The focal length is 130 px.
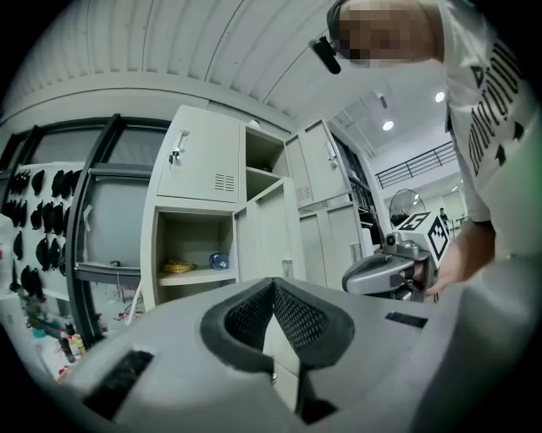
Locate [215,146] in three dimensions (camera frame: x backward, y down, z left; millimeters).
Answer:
(-441, -271, 214)

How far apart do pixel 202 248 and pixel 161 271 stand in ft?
1.045

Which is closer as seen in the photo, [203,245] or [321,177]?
[321,177]

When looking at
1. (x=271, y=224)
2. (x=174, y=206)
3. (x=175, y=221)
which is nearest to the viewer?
(x=271, y=224)

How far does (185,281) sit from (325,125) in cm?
83.6

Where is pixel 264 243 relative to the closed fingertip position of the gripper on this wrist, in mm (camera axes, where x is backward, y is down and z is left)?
(-188, 13, 22)

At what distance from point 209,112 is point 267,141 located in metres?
0.340

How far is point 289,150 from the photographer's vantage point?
67.7cm

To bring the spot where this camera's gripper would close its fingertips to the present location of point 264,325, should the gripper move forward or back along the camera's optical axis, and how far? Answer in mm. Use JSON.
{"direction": "back", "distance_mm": 24}

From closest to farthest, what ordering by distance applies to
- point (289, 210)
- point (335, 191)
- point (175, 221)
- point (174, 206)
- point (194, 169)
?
point (289, 210)
point (174, 206)
point (194, 169)
point (335, 191)
point (175, 221)

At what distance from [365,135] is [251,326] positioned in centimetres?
626.0

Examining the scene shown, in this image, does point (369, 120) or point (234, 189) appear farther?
point (369, 120)

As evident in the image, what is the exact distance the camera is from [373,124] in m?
3.304

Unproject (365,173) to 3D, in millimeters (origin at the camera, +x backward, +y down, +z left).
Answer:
(-4434, -1749, -3919)

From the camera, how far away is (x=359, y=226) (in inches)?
15.83

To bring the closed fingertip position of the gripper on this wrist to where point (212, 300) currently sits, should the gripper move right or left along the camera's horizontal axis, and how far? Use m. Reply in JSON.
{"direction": "left", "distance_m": 0.044}

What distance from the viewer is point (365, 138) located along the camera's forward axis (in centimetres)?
389.2

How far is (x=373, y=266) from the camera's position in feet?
0.578

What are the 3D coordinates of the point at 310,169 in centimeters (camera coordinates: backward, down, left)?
(-56.5, -21.8, -18.7)

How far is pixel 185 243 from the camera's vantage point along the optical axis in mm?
620

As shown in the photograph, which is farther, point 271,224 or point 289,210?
point 271,224

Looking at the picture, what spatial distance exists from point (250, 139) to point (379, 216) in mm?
5620

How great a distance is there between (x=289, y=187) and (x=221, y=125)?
1.613ft

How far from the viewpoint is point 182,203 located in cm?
33.7

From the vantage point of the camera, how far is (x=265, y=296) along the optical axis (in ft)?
0.293

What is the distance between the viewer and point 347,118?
10.601ft

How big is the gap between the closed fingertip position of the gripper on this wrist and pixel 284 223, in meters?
0.150
